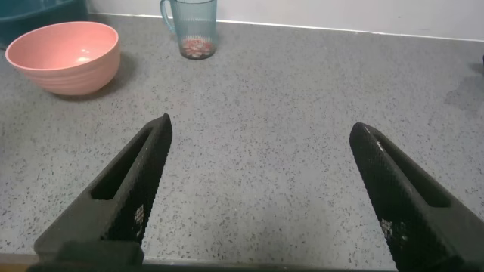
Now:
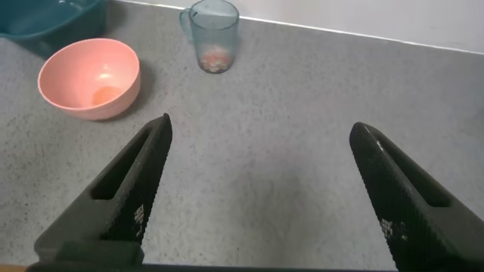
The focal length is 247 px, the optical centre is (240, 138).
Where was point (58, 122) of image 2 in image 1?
[26, 104]
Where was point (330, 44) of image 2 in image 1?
[307, 36]
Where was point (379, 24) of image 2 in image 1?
[348, 17]
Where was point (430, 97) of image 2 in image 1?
[411, 69]
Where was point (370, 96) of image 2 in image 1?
[353, 70]
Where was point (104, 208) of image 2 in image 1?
on the gripper
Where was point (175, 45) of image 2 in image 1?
[157, 42]
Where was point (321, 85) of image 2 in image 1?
[304, 63]
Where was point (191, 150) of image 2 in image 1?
[175, 120]
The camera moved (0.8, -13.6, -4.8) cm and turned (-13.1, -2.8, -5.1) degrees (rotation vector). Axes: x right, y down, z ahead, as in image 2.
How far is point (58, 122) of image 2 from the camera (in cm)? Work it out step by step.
Same point in image 1: (26, 104)
Lens distortion: small
Corrected for the turn = (26, 104) rotated by (13.1, 2.8, 5.1) degrees = (39, 27)
Parallax in y = 27 - 122 = -95 px
Pixels from centre = 27 - 138 = -111 px
Depth = (focal length · move down - pixels from centre · move ahead) / parallax = (247 · (-13.6) - (-111) · (-4.8)) / (-95) = (-3359.2 - 532.8) / (-95) = -3892 / (-95) = 41.0 cm
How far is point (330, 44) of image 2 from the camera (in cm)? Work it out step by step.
Same point in image 1: (307, 36)
Lens distortion: small
Corrected for the turn = (307, 36) rotated by (13.1, 2.8, 5.1) degrees = (343, -33)
Parallax in y = -33 - 44 = -77 px
Pixels from centre = -33 - 138 = -171 px
Depth = (focal length · move down - pixels from centre · move ahead) / parallax = (247 · (-13.6) - (-171) · (-4.8)) / (-77) = (-3359.2 - 820.8) / (-77) = -4180 / (-77) = 54.3 cm
